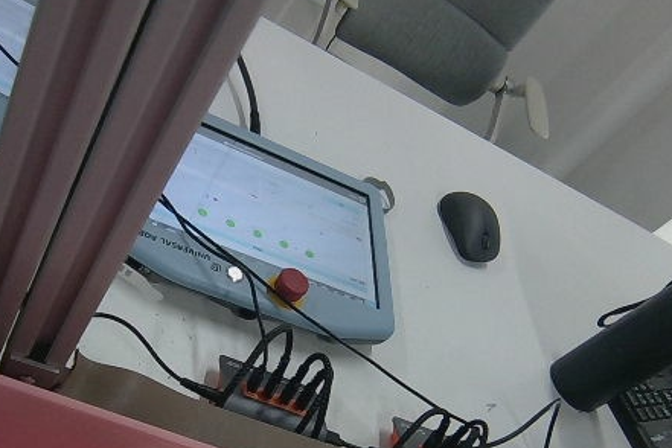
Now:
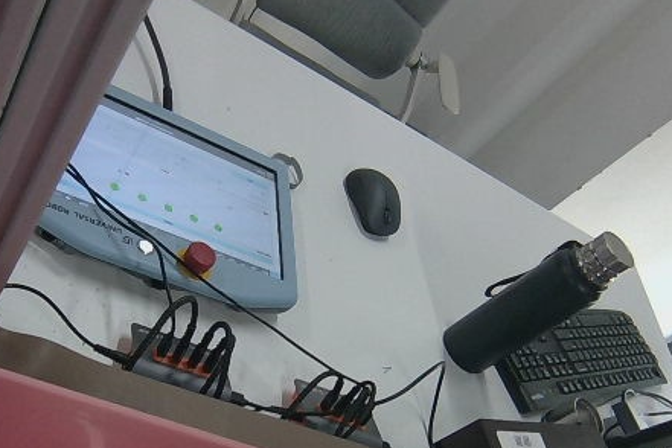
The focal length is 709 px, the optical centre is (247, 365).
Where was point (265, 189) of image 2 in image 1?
[358, 214]
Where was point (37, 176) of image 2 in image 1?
[134, 187]
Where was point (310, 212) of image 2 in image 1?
[403, 238]
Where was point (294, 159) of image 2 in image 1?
[386, 183]
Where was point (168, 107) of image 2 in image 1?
[255, 131]
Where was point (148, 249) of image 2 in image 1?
[237, 276]
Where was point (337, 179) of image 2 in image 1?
[431, 202]
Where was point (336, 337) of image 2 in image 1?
[434, 371]
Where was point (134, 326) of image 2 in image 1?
[222, 359]
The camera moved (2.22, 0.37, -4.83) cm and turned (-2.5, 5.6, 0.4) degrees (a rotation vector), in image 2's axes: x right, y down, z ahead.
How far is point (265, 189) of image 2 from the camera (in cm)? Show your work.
Match in image 1: (358, 214)
Lens distortion: small
With the camera's turn undone = (358, 214) rotated by (2.5, -5.6, -0.4) degrees = (287, 183)
Parallax in x = 287 - 265 = 22 px
Pixels from centre = 287 - 247 = 40 px
Depth = (focal length · move right - pixels from centre · move ahead) / parallax = (709 · 2.22 - 40 · (-4.83)) / 22 = (1573.98 - (-193.2)) / 22 = 1767.18 / 22 = 80.3 cm
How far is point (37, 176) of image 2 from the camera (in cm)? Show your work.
Match in image 1: (134, 187)
Lens distortion: small
With the camera's turn undone = (134, 187) rotated by (2.5, -5.6, -0.4) degrees = (58, 151)
Parallax in y = 151 - 176 = -25 px
Pixels from centre = 151 - 365 = -214 px
Depth = (focal length · move down - pixels from centre · move ahead) / parallax = (709 · 0.37 - (-214) · (-4.83)) / (-25) = (262.33 - 1033.62) / (-25) = -771.29 / (-25) = 30.9 cm
